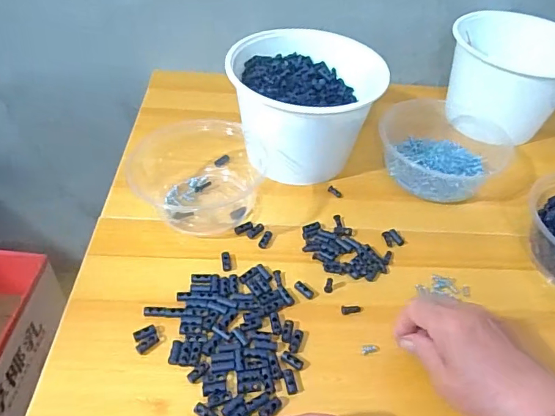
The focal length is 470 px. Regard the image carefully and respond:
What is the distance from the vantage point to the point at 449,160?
0.526m

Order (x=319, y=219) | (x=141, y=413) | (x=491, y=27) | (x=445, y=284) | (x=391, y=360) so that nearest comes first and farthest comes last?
(x=141, y=413) → (x=391, y=360) → (x=445, y=284) → (x=319, y=219) → (x=491, y=27)

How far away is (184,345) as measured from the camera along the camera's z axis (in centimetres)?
36.8

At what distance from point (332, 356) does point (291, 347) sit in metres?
0.034

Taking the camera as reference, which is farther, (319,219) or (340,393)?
(319,219)

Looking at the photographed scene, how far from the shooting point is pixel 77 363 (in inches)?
13.83

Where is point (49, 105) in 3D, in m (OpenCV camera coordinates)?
(-0.354, -0.159, 0.726)

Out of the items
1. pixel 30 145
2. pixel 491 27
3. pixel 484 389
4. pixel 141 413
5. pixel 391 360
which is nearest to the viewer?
pixel 484 389

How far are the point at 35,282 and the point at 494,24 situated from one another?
76.8 centimetres

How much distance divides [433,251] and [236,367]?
22.4 cm

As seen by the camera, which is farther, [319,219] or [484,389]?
[319,219]

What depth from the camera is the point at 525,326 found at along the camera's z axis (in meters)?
0.400

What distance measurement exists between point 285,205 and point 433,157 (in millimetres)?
180

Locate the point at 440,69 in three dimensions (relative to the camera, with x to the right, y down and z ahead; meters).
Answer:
(0.224, -0.190, 0.644)

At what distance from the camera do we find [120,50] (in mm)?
673

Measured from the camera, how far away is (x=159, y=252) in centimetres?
43.2

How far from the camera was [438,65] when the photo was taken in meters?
0.642

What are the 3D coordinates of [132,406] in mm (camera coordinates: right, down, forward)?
(-104, 143, 337)

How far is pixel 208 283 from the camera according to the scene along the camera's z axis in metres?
0.408

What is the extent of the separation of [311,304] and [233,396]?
0.339ft

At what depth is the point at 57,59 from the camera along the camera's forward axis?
662 mm

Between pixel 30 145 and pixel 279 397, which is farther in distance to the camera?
pixel 30 145

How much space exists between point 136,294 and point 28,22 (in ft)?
1.446
